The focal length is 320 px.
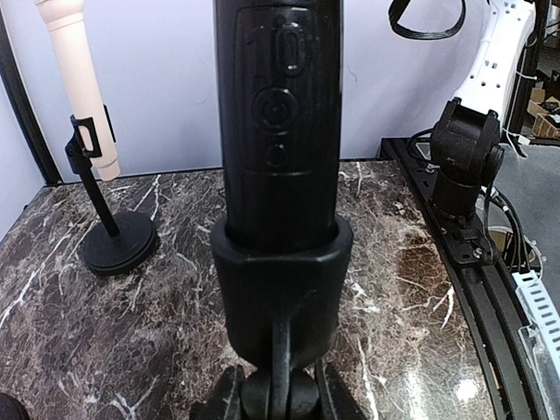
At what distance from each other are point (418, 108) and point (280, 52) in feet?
1.830

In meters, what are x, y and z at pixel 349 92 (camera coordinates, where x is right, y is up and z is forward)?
(0.121, 0.204, 0.517)

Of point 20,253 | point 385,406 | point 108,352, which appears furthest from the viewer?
point 20,253

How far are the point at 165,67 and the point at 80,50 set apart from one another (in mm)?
280

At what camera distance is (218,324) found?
30.4cm

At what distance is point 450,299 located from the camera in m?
0.300

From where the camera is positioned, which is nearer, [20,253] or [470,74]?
[470,74]

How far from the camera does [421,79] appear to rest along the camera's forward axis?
0.498 m

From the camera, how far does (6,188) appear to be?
0.470 m

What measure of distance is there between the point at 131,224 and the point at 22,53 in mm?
451

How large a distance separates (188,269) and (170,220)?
0.103 meters

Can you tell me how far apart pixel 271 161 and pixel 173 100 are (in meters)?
0.520

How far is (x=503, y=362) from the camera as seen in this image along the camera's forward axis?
9.15 inches

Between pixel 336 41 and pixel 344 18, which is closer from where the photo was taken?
pixel 336 41

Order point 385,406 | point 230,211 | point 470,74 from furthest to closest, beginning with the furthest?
point 470,74, point 385,406, point 230,211

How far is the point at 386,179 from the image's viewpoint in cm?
47.4

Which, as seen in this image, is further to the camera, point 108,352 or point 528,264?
point 528,264

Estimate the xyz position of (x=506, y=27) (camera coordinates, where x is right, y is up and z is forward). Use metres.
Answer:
(0.282, 0.225, 0.277)

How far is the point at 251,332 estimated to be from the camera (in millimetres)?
94

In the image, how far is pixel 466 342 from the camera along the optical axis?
258mm

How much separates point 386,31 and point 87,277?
22.81 inches

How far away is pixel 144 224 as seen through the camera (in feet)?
1.345

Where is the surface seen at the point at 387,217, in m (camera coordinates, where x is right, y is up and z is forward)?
(0.143, -0.010, 0.407)
